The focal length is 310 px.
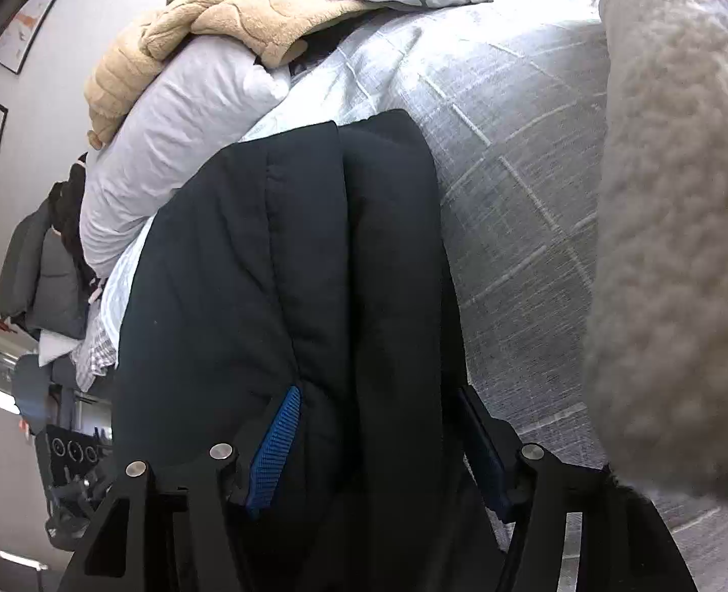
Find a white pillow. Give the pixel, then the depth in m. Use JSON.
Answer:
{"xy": [173, 121], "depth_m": 0.376}

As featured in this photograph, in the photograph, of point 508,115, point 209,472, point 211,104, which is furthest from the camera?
point 211,104

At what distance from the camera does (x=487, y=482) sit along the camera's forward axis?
0.239 ft

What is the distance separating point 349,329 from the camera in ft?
0.438

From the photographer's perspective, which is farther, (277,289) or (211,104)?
(211,104)

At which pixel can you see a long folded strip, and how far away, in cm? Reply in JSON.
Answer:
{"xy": [390, 257], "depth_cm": 13.2}

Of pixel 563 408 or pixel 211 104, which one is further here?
pixel 211 104

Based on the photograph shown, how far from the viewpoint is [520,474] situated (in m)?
0.065

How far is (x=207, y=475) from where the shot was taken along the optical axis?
62mm

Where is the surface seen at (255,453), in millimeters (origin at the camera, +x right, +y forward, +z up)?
(-30, 74, -43)

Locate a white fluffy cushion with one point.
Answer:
(680, 257)

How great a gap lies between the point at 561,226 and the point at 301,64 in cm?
48.6

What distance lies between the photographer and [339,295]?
0.136 meters

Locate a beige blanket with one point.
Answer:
[214,14]

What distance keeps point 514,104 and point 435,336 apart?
0.427 feet

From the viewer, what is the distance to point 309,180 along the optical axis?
156 millimetres

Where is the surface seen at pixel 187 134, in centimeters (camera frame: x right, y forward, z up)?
(-28.4, 39.1, 26.0)

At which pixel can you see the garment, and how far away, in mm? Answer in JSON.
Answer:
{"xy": [214, 284], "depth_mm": 147}

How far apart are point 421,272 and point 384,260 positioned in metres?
0.017

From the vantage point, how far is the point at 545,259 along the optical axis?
113 millimetres

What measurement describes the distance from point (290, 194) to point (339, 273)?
0.177 ft

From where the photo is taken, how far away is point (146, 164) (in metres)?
0.435
